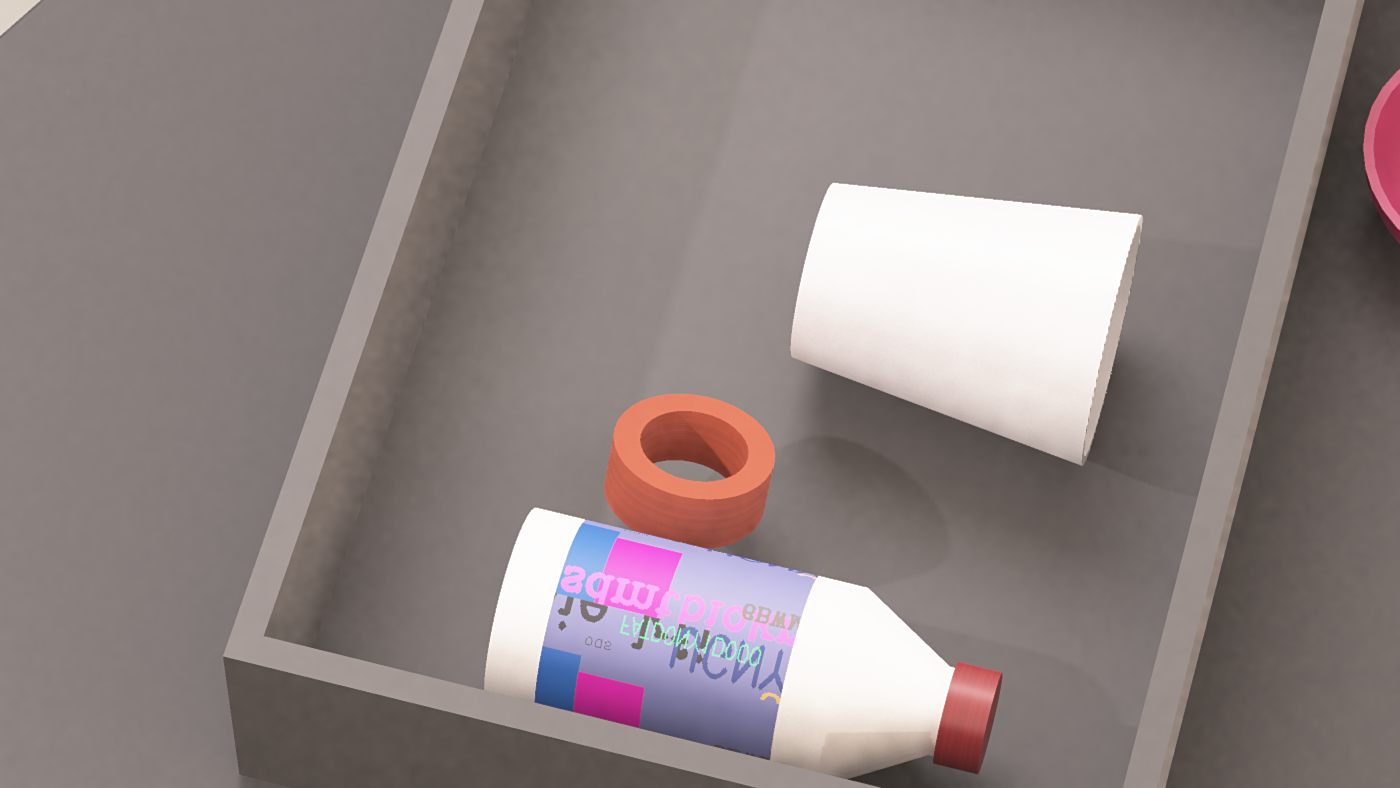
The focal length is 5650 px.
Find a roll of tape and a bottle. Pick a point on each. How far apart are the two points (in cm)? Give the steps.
Roll of tape: pixel (698, 442), depth ≈ 166.3 cm
Bottle: pixel (727, 653), depth ≈ 159.4 cm
Difference in the image plane ≈ 5.9 cm
Depth difference = 166.3 - 159.4 = 6.9 cm
Straight-line distance = √(difference in the image plane² + depth difference²) = √(5.9² + 6.9²) = 9.1 cm
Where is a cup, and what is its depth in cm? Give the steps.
Position in the image: (971, 307)
Edges: (936, 410), (986, 199)
Size in pixels = √((986 - 936)² + (410 - 199)²) = 217 px
Real size ≈ 6.4 cm
Distance from the camera = focal length · real size / size in pixels = 5650 · 6.4 / 217 = 166.6 cm
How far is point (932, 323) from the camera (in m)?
1.643
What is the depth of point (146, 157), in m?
1.745
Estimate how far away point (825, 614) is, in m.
1.599
